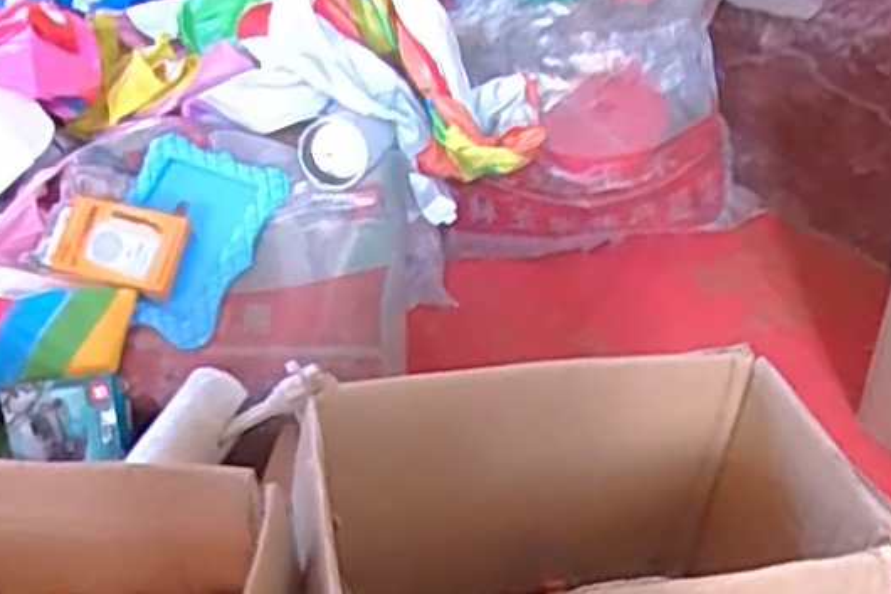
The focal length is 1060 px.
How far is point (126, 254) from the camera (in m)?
1.127
